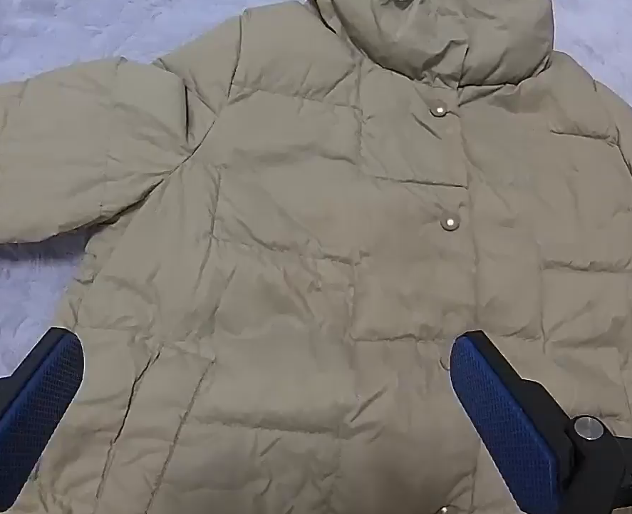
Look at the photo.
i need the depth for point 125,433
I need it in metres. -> 0.244 metres.
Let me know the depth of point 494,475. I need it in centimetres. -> 24.2 centimetres.
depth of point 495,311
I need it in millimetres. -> 293 millimetres.
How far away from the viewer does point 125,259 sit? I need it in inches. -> 11.2 inches.
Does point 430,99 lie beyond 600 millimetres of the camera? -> No.
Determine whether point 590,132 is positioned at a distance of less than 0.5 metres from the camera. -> Yes.
